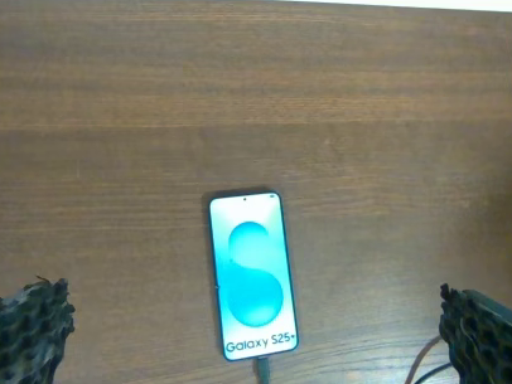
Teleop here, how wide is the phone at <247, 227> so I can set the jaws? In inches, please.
2.9 inches.
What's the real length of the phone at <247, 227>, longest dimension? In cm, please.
15.5 centimeters.
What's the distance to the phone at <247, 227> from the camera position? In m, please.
0.413 meters.
